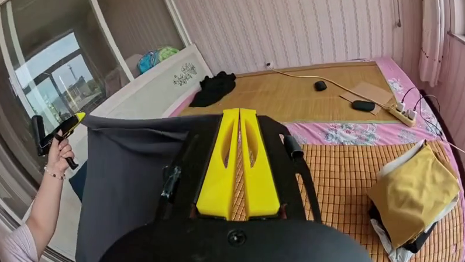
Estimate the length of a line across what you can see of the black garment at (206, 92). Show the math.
Physical span ≈ 55.9 cm
Opposite edges: (189, 106), (231, 73)
Apparent span = √((231 − 189)² + (106 − 73)²) = 53 px
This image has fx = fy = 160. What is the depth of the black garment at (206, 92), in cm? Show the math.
Depth = focal length × physical span / apparent span = 160 × 55.9 / 53 = 168.8 cm
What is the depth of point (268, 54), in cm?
158.8
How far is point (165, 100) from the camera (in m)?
1.398
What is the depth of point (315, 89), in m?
1.121
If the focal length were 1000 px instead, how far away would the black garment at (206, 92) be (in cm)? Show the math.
Depth = focal length × physical span / apparent span = 1000 × 55.9 / 53 = 1054.7 cm
